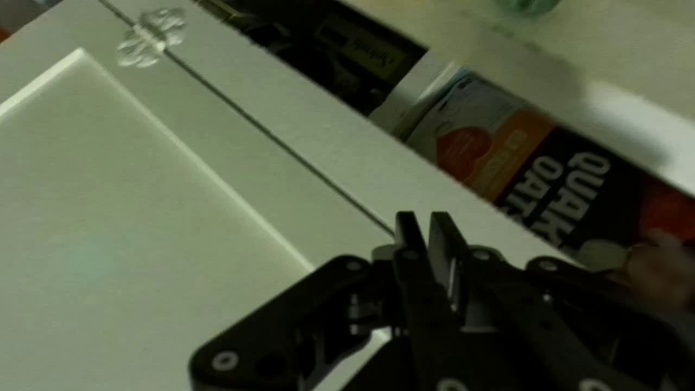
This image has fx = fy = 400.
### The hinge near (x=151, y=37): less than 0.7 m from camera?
Yes.

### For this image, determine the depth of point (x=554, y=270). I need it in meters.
0.117

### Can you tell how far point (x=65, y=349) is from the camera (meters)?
0.232

